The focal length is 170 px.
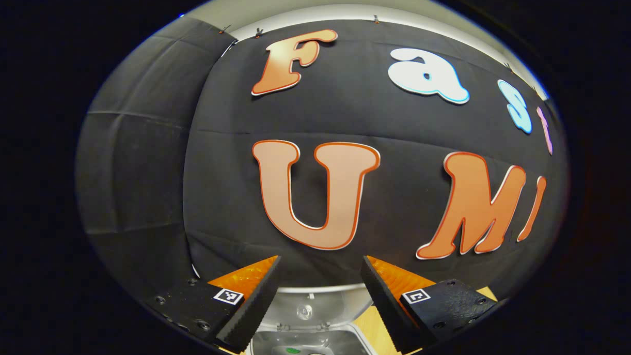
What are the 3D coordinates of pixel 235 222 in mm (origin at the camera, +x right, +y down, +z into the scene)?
(-277, 175, 503)

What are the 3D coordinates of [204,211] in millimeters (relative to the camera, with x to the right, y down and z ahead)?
(-416, 144, 508)

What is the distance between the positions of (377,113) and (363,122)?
0.170ft

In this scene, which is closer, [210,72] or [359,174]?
[359,174]

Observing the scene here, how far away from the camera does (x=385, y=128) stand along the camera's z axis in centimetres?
37.8

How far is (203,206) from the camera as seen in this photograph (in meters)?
0.509

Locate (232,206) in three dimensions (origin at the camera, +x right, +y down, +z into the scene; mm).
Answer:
(-285, 114, 507)

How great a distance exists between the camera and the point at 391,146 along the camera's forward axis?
37.0 cm

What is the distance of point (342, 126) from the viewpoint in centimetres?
41.2

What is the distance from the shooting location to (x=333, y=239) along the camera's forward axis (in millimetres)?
418

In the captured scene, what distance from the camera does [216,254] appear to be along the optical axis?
0.506 m

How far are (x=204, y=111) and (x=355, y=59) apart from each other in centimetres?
61.1

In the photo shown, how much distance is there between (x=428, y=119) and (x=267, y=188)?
513mm

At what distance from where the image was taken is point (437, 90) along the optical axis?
0.323m

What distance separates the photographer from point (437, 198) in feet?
1.104

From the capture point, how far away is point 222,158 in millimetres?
512

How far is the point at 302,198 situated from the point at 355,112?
30.4cm

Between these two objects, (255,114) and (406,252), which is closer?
(406,252)

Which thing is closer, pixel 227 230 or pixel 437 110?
pixel 437 110

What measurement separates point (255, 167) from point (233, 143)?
0.139 meters

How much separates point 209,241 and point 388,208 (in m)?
0.640
